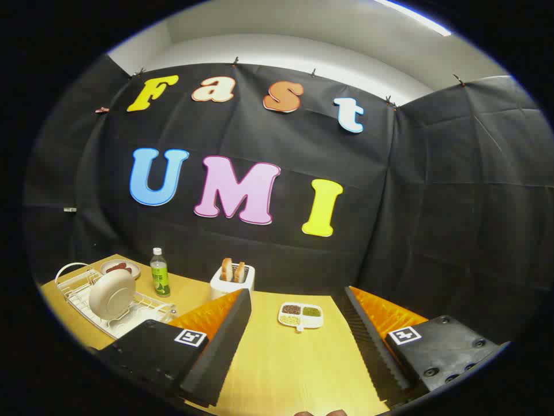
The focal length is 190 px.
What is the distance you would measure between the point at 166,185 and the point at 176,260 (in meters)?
0.414

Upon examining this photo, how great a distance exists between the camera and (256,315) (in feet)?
1.840

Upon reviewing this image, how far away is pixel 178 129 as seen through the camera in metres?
0.789

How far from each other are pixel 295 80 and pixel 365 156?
2.156ft

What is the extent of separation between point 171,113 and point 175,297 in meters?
1.002

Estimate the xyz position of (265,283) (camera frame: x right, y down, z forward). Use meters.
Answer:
(-0.064, 0.420, 0.858)

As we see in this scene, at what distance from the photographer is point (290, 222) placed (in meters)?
0.869

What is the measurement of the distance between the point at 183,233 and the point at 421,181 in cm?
119.6

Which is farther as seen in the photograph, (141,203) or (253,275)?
(141,203)

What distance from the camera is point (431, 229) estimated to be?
636mm

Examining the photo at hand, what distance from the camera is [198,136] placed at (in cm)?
80.5

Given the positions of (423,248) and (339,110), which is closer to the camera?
(423,248)

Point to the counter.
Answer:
(283, 363)

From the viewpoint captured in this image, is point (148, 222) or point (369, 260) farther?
point (369, 260)

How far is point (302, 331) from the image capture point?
18.25 inches

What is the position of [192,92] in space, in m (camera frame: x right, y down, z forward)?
(-0.499, -0.735, 0.784)

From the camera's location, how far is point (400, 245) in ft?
2.597

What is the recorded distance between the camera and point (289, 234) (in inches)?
34.26

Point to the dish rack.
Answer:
[76, 294]
